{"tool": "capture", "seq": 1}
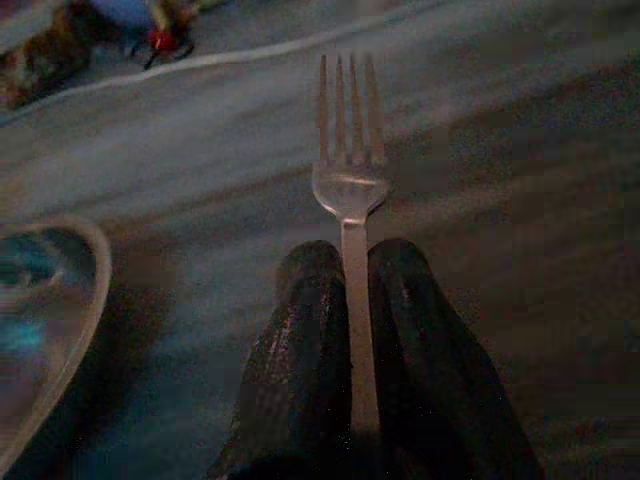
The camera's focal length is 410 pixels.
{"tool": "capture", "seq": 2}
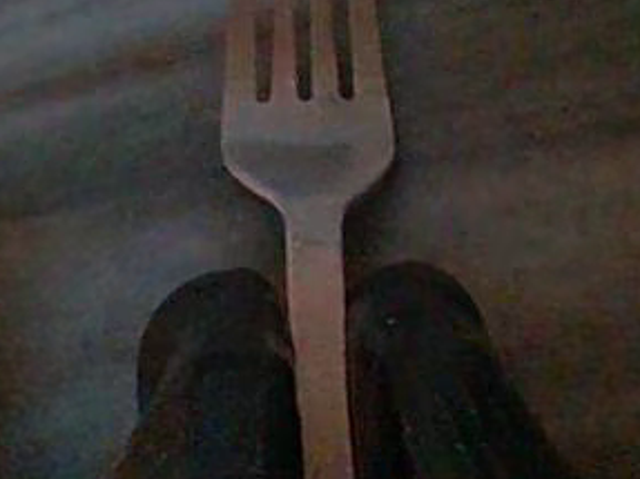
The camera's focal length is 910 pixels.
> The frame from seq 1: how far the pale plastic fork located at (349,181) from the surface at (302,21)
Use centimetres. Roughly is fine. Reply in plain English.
Somewhere around 25 cm.
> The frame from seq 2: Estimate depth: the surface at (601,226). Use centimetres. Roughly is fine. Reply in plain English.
Somewhere near 11 cm.
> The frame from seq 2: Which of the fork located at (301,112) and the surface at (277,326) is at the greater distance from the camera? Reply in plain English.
The fork located at (301,112), I'd say.
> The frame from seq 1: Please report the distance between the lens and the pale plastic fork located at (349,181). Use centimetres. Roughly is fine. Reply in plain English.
13 cm.
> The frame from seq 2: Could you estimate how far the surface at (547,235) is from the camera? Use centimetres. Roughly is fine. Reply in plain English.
12 cm from the camera.
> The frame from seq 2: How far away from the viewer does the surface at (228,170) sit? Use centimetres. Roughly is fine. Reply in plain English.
About 13 cm from the camera.
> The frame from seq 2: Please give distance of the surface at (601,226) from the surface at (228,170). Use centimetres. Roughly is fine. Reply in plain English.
Somewhere around 5 cm.
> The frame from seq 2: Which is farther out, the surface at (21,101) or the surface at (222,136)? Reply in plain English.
I'd go with the surface at (21,101).
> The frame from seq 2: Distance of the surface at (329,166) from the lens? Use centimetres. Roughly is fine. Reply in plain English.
The camera is 13 cm from the surface at (329,166).
